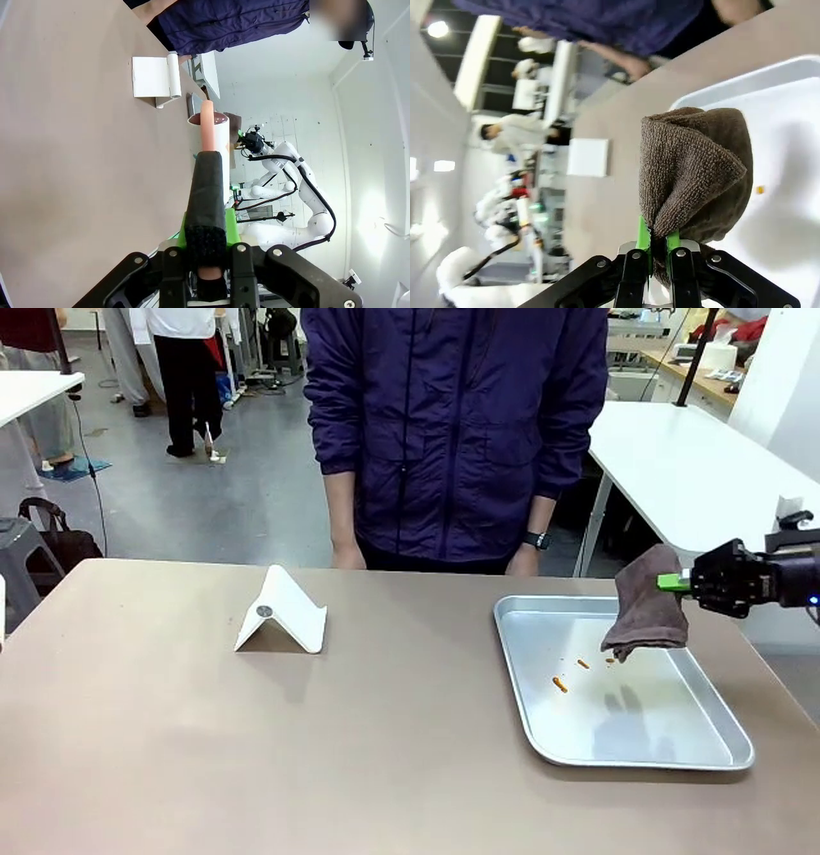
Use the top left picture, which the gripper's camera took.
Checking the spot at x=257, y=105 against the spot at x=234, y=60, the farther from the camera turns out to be the spot at x=257, y=105.
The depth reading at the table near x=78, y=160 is 0.31 m.
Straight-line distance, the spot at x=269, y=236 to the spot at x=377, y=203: 2.21 m.
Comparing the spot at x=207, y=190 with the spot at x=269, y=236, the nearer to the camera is the spot at x=207, y=190.
